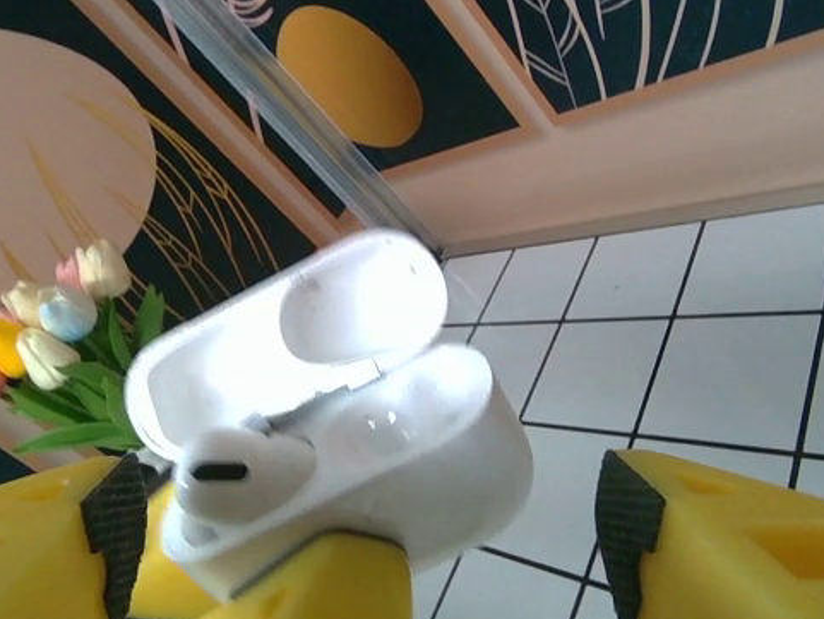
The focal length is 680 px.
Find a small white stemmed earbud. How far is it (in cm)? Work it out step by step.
Pixel: (238, 472)
Edges: (175, 476), (309, 476)
Size in pixels = 309 - 175 = 134 px
Physical size: about 2.0 cm
Depth = focal length * physical size / size in pixels = 680 * 2.0 / 134 = 10.1 cm
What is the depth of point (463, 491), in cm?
9.9
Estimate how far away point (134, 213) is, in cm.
66.5
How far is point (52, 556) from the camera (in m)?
0.068
